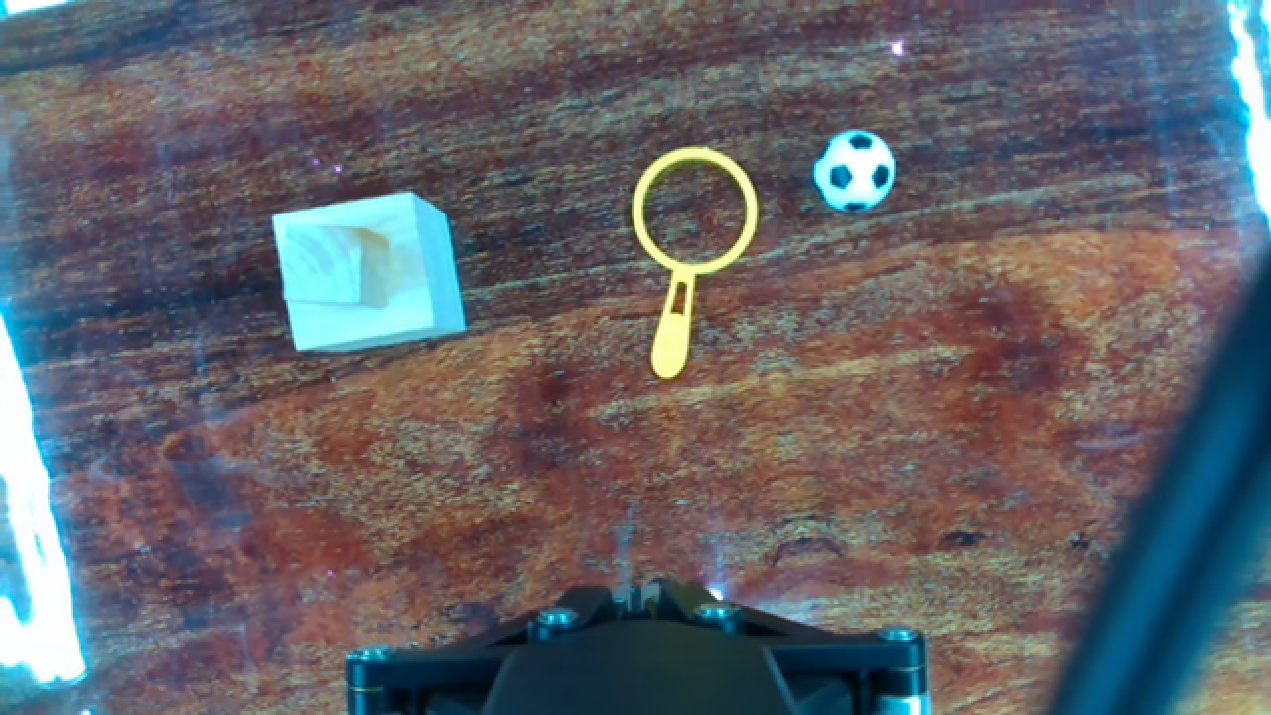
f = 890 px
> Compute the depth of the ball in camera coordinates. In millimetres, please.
387 mm
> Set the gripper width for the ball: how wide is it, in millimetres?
35 mm
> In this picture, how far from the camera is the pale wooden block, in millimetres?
348 mm
